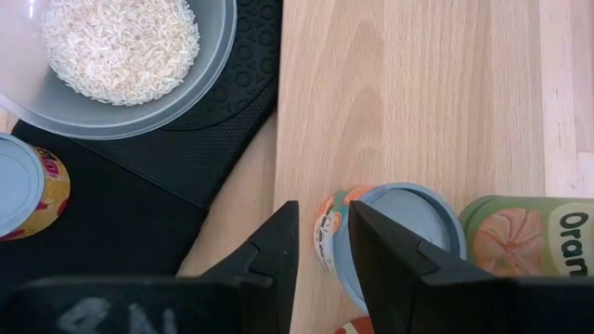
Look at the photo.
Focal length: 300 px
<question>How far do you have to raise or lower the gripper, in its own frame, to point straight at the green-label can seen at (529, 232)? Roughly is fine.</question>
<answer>30 mm down</answer>
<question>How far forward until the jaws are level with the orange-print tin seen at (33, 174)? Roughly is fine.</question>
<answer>~67 mm</answer>
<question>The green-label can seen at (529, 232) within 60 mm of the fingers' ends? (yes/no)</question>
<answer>No</answer>
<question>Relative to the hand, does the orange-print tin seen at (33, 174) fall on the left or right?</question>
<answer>Left</answer>
